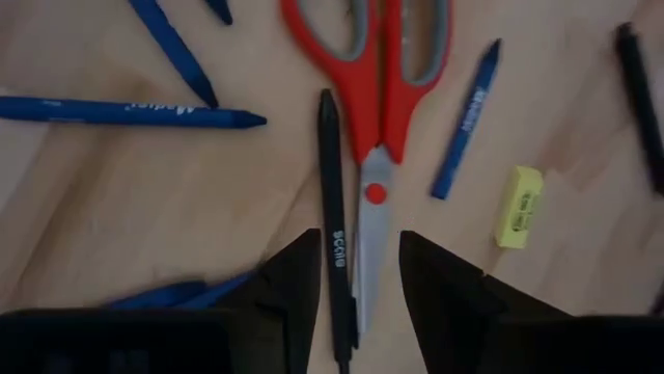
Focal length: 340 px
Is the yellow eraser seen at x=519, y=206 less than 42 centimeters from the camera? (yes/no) Yes.
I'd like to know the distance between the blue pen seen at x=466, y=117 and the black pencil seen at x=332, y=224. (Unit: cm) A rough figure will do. roughly 9 centimeters
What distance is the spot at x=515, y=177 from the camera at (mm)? Estimated at 201 millimeters.
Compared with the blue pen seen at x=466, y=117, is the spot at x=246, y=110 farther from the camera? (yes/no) No.
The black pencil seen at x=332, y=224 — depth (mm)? It's roughly 160 millimeters from the lens.
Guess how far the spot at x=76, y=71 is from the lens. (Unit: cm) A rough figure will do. Approximately 12 centimeters.
